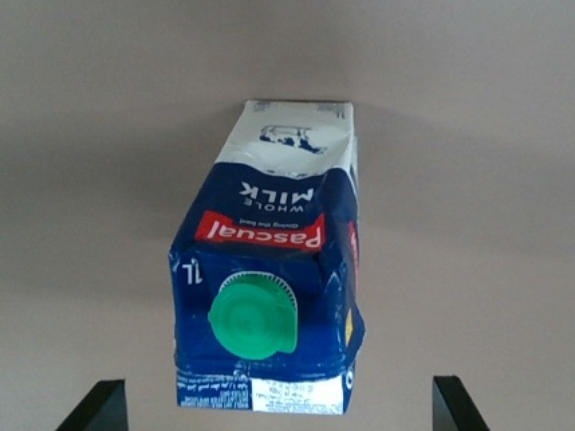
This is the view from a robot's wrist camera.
(1) Does point <0, 98> or the carton at <271, 293> sit farther from the camera?
Solution: point <0, 98>
(2) Does point <417, 44> or point <31, 192> sit farther from the camera?
Solution: point <31, 192>
(3) Does point <335, 2> or point <274, 198> sit farther from the camera?
Solution: point <335, 2>
(4) Does point <252, 322> or point <562, 142> sit farther from the camera?
Solution: point <562, 142>
